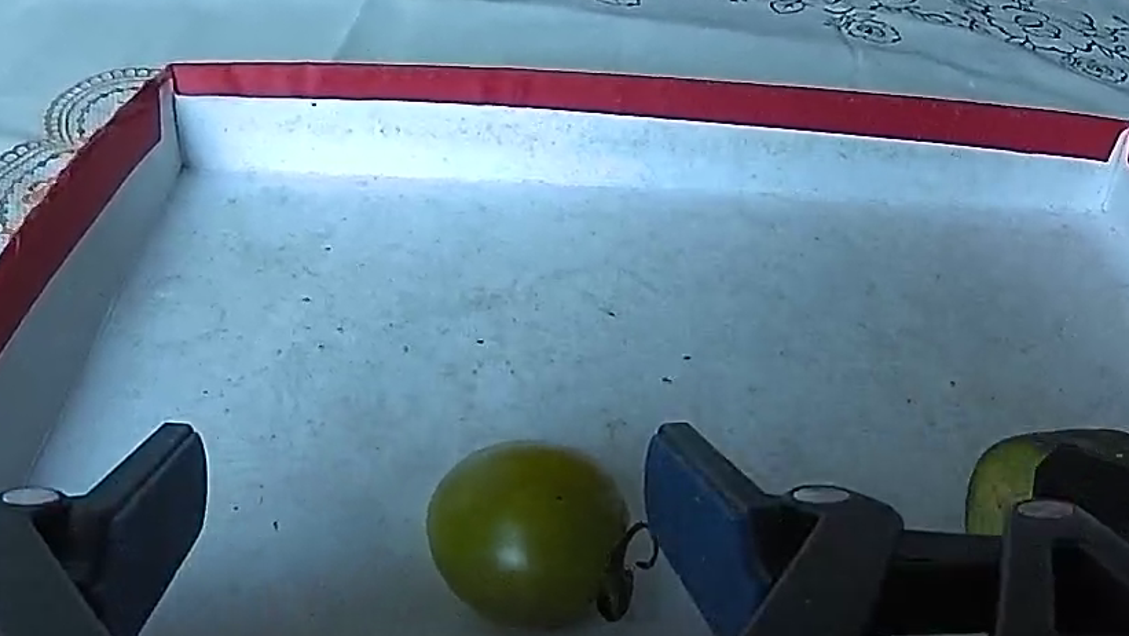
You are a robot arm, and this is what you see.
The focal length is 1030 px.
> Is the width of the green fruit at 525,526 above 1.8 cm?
yes
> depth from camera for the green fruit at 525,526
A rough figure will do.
That's 0.16 m.
